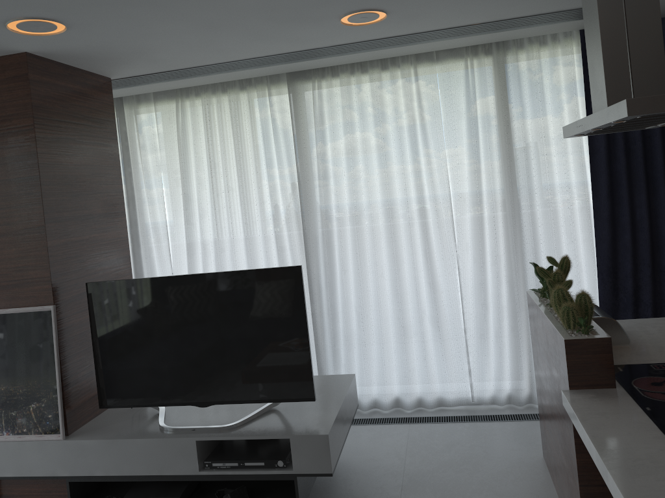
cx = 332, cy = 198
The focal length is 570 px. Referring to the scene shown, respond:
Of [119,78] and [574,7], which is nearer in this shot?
[574,7]

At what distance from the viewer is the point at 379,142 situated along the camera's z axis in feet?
13.5

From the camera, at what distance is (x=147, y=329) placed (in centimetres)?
310

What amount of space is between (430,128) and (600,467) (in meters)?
2.71

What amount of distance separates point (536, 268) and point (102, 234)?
2560 mm

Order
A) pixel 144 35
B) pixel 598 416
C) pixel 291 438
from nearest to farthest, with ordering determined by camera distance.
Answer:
pixel 598 416, pixel 291 438, pixel 144 35

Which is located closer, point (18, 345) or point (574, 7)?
point (18, 345)

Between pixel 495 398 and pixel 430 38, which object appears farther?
pixel 495 398

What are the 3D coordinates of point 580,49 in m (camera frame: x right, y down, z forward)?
(1.67, -1.00, 3.85)

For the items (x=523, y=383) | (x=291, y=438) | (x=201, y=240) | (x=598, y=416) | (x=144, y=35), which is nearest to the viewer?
(x=598, y=416)

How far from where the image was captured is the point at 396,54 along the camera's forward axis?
3.97 meters

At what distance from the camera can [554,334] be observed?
8.20 feet

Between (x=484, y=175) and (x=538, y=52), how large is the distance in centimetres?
91

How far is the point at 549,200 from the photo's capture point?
3.92 meters

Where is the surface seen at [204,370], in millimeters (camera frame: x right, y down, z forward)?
(-682, 920, 3050)

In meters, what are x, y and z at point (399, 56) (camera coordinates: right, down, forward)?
(0.47, -1.00, 4.04)

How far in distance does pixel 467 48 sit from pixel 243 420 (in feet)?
9.34

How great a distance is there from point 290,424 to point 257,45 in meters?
2.11

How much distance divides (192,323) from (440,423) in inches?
75.6

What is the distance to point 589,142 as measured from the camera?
12.6ft

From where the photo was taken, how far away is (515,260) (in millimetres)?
3978

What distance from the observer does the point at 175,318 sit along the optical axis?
10.1 feet

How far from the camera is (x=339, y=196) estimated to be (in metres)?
4.23
